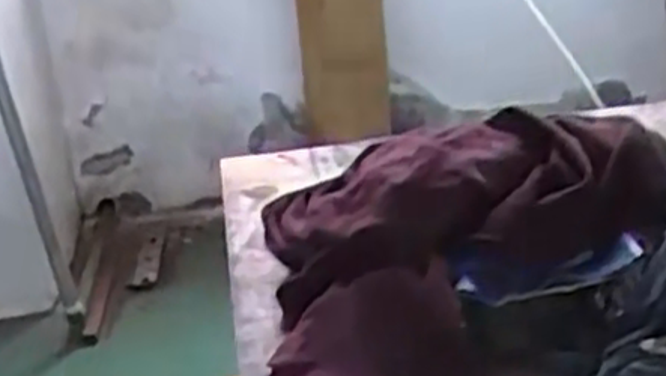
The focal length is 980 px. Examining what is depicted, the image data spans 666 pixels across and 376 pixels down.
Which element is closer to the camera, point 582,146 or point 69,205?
point 582,146

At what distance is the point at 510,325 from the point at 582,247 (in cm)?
8.8

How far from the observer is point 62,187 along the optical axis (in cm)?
183.2

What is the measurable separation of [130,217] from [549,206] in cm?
179.2

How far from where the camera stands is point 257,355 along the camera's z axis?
0.722 meters

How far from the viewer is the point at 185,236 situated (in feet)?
7.628

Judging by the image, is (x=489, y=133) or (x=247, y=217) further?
(x=247, y=217)

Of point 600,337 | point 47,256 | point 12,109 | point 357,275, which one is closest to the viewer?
point 600,337

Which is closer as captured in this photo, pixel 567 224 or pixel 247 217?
pixel 567 224

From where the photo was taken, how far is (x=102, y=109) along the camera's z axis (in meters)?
2.226

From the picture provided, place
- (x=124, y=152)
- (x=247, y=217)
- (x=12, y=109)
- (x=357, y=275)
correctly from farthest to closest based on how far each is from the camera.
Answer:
(x=124, y=152) > (x=12, y=109) > (x=247, y=217) > (x=357, y=275)

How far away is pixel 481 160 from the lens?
759 millimetres

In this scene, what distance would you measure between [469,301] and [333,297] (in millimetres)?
106

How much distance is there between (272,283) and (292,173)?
0.230m

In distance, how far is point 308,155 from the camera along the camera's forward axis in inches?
41.52

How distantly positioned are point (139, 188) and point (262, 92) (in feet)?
1.531

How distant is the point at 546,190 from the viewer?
0.750 metres

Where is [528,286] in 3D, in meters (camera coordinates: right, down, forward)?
(0.139, 0.070, 0.698)

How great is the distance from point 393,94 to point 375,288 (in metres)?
1.939

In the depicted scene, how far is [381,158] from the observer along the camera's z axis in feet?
2.669

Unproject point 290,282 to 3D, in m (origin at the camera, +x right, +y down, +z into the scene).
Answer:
(-0.034, 0.077, 0.808)

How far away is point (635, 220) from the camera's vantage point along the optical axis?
0.718 metres

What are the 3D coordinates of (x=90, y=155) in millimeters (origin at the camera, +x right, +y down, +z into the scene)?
(-571, -76, 2334)
